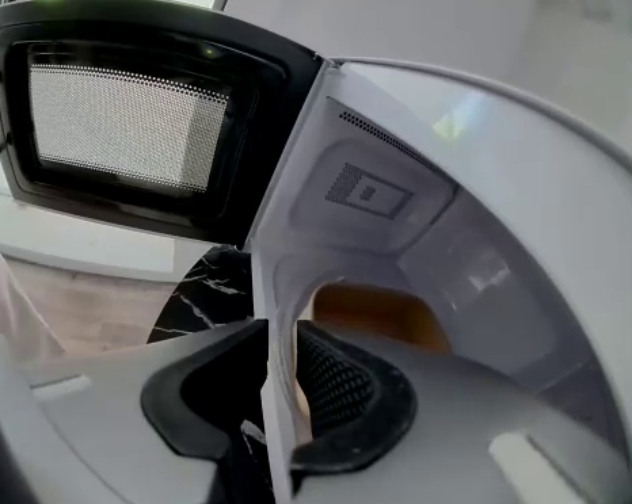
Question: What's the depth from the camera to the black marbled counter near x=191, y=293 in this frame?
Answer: ~7.9 inches

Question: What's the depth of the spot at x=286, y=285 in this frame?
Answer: ~8.8 inches

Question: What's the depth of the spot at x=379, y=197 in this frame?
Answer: ~10.7 inches

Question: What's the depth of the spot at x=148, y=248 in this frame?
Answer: ~25.7 inches

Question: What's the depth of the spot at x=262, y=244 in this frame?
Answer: ~9.7 inches

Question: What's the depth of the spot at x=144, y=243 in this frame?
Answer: ~24.8 inches

